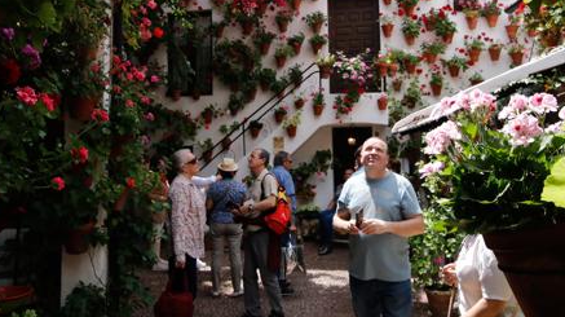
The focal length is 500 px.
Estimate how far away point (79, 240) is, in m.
3.469
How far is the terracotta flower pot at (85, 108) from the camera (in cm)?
347.3
